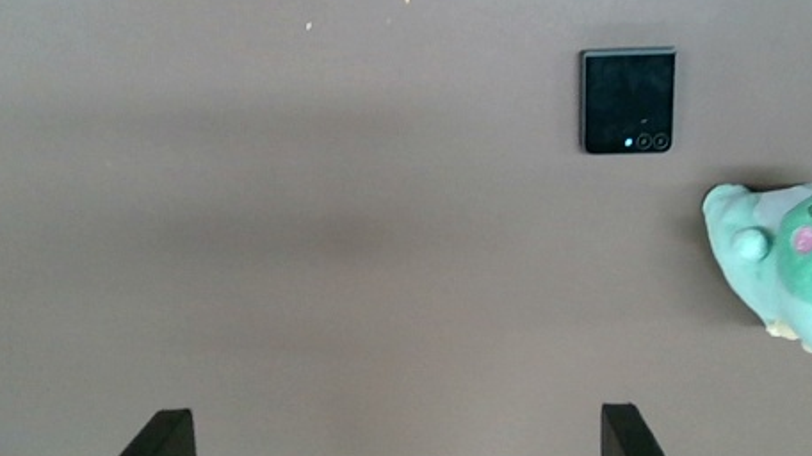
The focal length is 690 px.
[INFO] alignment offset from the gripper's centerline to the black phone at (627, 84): right by 16 centimetres and up by 8 centimetres
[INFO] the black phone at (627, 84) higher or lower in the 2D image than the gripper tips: higher
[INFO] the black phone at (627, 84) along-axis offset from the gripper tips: 39 centimetres
